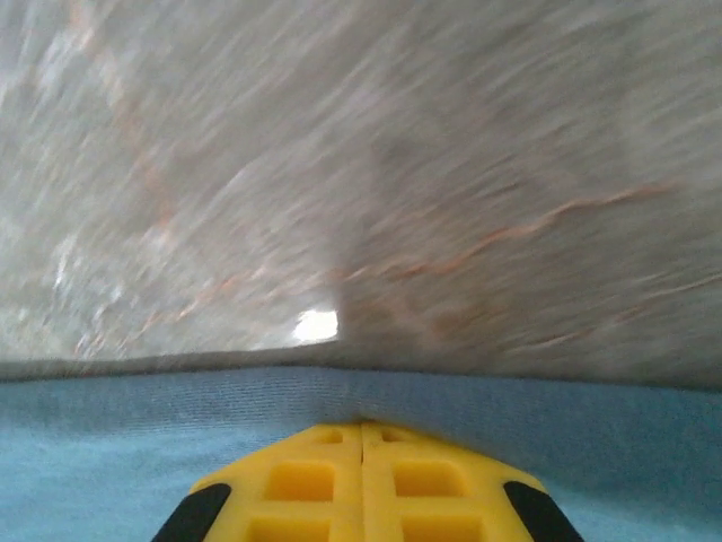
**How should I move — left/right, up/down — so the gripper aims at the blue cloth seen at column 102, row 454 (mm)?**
Jog 65mm left and 15mm down.

